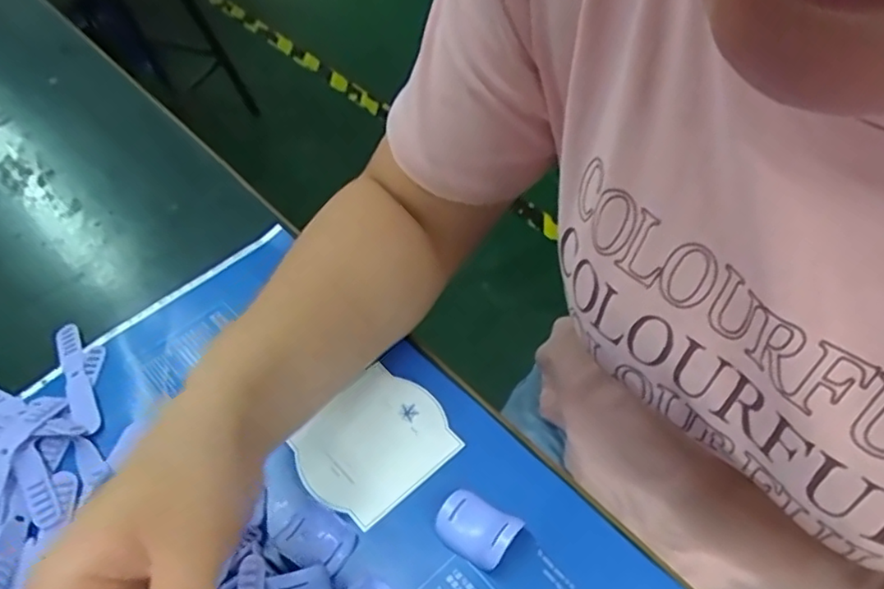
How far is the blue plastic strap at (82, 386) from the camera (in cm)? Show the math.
Opposite edges: (73, 324), (93, 434)
Actual span ≈ 6.8 cm
Span in pixels = √((93 − 73)² + (434 − 324)²) = 112 px
Focal length ≈ 630 px
Depth = focal length × actual span ÷ span in pixels = 630 × 6.8 ÷ 112 = 38.2 cm
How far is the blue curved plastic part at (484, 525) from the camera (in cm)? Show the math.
Opposite edges: (442, 504), (507, 549)
Actual span ≈ 3.8 cm
Span in pixels = √((507 − 442)² + (549 − 504)²) = 79 px
Depth = focal length × actual span ÷ span in pixels = 630 × 3.8 ÷ 79 = 30.3 cm
